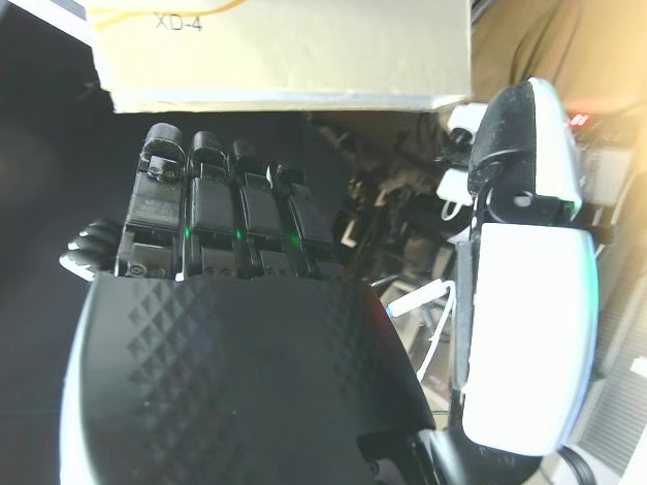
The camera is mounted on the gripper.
The spot at pixel (x=623, y=153) or the spot at pixel (x=507, y=23), farther from camera?

the spot at pixel (x=507, y=23)

Camera distance of the spot at pixel (x=610, y=170)?

50.4 cm

In terms of depth, which comes first from the camera: the spot at pixel (x=562, y=33) or the spot at pixel (x=478, y=104)?

the spot at pixel (x=562, y=33)

Report the depth value at the spot at pixel (x=610, y=64).

46.2 cm

Checking: how far is the spot at pixel (x=627, y=122) from my camera right now?

45.1 cm

Estimate the distance that separates the spot at pixel (x=610, y=170) and the spot at pixel (x=478, y=104).

24.9 cm

